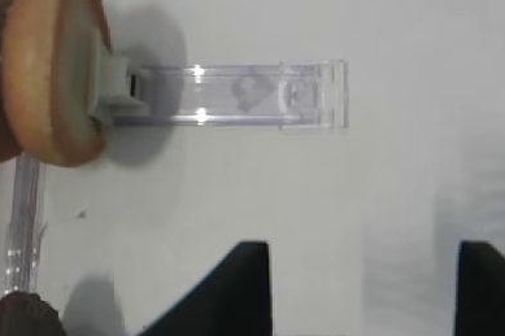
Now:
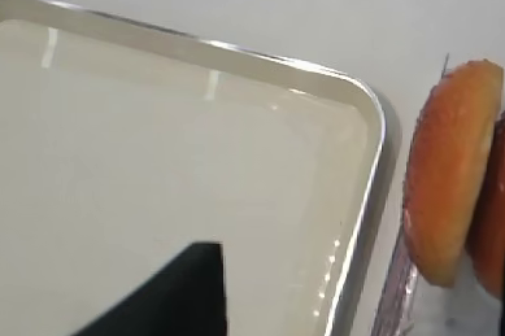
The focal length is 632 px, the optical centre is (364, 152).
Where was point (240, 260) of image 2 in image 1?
out of view
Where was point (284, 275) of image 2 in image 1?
out of view
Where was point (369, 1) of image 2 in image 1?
out of view
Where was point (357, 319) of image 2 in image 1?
out of view
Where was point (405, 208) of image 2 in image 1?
out of view
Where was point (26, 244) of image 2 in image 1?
out of view
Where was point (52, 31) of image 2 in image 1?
out of view
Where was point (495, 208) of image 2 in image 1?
out of view
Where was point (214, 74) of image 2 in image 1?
out of view
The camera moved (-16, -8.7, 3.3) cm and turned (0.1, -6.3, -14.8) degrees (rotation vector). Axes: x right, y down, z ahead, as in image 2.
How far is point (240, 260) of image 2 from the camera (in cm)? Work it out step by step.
Match in image 1: out of view, so can't triangulate
Depth ≈ 33.4 cm
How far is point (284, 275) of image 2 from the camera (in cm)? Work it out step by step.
Match in image 1: out of view, so can't triangulate
Depth ≈ 33.1 cm
